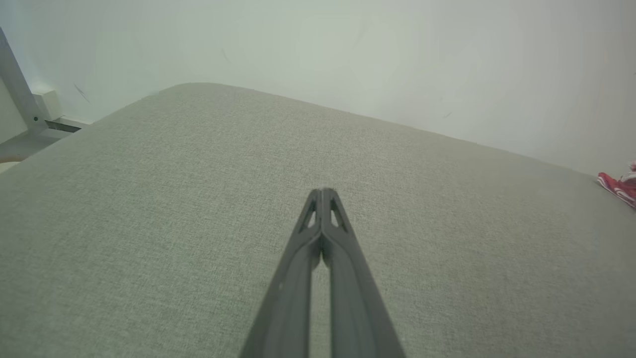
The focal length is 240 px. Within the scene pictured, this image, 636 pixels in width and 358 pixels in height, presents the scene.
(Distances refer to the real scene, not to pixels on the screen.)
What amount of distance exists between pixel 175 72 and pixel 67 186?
536mm

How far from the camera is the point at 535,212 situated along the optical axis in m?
0.30

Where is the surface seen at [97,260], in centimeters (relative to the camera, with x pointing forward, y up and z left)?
(16.9, -5.2, 16.1)

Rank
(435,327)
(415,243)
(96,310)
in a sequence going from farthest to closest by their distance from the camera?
1. (415,243)
2. (435,327)
3. (96,310)

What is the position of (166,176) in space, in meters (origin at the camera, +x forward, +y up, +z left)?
(0.239, 0.012, 0.152)

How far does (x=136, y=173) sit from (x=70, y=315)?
0.450 feet

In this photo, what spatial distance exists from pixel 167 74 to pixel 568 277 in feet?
2.85

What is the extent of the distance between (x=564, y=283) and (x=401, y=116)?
49.7 cm

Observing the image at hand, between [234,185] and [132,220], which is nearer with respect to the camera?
[132,220]

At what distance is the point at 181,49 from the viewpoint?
0.59 metres

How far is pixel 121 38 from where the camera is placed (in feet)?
1.95

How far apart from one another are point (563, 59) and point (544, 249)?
54.2 centimetres

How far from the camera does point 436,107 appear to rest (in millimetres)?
609

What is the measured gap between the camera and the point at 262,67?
599mm

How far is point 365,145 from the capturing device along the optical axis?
34.7 centimetres

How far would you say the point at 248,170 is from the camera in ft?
0.85

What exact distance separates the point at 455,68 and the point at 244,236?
611 mm

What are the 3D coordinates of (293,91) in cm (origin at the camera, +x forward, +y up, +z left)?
(62.3, 25.2, 6.5)

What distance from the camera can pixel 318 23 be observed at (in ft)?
1.75

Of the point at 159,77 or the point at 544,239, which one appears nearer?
the point at 544,239

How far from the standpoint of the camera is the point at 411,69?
0.57 meters

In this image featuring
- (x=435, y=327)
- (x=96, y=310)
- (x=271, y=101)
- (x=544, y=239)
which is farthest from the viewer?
(x=271, y=101)

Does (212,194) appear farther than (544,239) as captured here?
No
